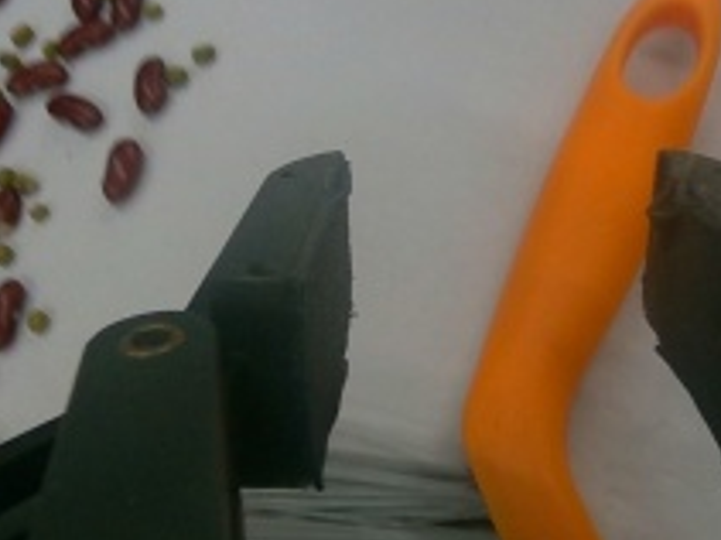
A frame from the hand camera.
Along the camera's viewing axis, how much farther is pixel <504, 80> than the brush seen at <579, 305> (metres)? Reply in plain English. Pixel <504, 80> is farther by 0.035 meters.
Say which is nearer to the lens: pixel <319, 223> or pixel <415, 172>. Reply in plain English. Pixel <319, 223>.
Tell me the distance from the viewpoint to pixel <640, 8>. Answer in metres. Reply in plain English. It's roughly 0.155 meters from the lens.
